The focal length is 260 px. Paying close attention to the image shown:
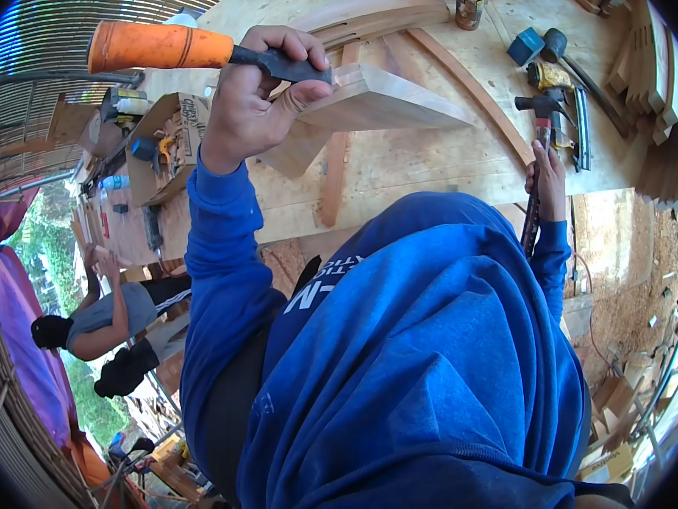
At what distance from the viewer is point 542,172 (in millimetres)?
306

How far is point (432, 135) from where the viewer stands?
50.6cm

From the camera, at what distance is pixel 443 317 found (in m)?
0.18

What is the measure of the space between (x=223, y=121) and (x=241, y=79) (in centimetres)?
3.9

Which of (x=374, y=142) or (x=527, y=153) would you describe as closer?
(x=527, y=153)

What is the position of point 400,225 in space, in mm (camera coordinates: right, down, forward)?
(74, -35, 310)

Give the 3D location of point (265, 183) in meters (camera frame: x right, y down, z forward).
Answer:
(-0.201, -0.196, 0.679)

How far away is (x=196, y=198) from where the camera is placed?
25.2 centimetres

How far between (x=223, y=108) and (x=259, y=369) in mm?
208

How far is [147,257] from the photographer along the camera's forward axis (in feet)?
3.19

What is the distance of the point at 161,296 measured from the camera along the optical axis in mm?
1167

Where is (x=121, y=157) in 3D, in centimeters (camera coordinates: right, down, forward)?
(-121.8, -53.1, 100.3)

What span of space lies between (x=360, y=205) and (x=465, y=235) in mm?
372

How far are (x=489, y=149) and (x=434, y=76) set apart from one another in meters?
0.20

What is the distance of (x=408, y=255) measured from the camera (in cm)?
22.9

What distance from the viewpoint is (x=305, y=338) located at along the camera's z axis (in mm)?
193

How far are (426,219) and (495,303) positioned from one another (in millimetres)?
152

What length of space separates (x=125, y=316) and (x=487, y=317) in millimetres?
1420

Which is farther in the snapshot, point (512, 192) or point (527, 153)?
point (512, 192)

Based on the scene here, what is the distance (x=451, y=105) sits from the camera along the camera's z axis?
0.36m
